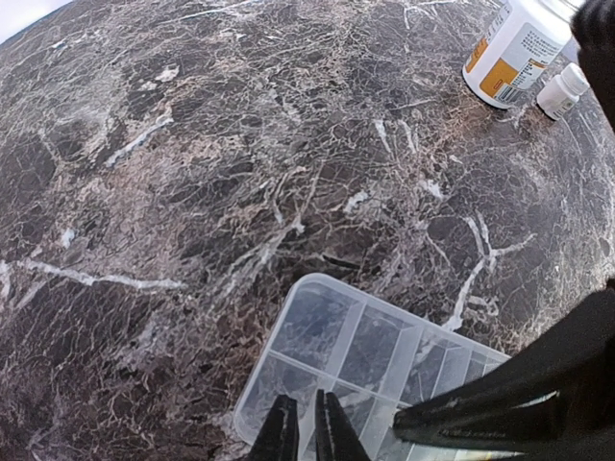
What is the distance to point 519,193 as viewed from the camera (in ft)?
0.582

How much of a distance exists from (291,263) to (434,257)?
0.069m

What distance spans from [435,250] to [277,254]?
77mm

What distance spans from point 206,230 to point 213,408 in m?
0.074

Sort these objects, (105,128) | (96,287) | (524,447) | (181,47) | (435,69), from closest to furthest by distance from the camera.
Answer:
(524,447)
(96,287)
(105,128)
(181,47)
(435,69)

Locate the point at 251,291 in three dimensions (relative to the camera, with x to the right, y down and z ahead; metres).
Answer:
(-0.019, 0.024, 0.131)

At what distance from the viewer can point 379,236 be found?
0.489 feet

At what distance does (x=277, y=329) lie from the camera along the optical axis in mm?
123

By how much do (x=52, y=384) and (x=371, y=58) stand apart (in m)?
0.258

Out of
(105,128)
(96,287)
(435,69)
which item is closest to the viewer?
(96,287)

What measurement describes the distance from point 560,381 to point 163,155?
17.8 centimetres

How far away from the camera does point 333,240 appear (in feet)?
0.475

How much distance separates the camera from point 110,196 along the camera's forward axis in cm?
13.6

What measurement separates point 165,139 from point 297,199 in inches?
2.87

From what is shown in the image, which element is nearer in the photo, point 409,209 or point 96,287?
point 96,287

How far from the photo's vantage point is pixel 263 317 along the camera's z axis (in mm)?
127

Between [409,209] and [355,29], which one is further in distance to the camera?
[355,29]

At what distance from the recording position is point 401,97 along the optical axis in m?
0.189

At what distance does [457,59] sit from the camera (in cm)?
22.4

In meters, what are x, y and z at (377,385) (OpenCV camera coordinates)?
(0.032, 0.063, 0.123)

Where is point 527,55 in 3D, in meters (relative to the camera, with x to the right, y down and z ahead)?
(0.148, -0.114, 0.157)

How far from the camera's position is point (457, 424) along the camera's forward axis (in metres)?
0.081
